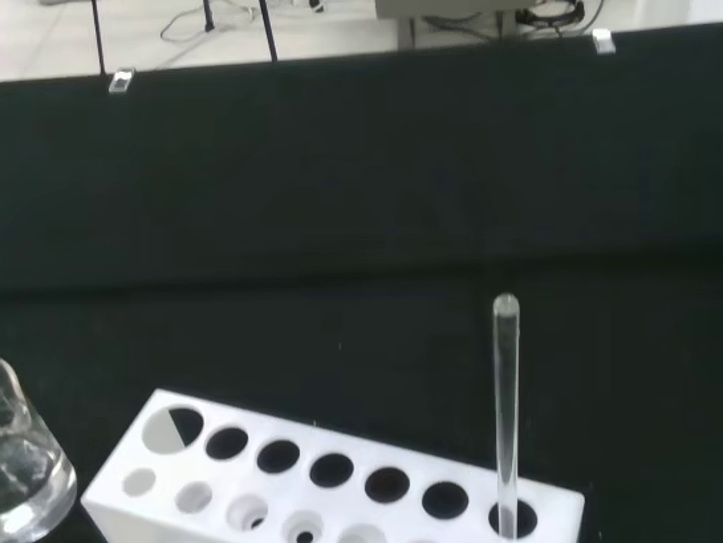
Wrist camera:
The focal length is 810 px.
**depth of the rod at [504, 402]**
26.9cm

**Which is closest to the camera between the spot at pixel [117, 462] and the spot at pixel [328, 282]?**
the spot at pixel [117, 462]

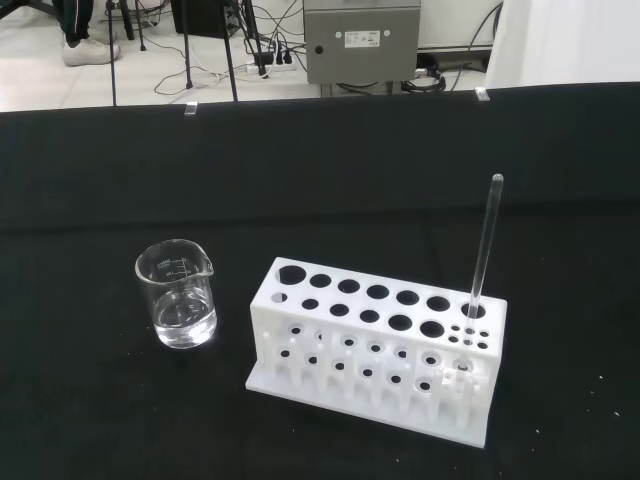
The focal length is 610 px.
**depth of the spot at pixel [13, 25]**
334.8cm

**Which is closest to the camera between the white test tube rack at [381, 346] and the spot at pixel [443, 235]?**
the white test tube rack at [381, 346]

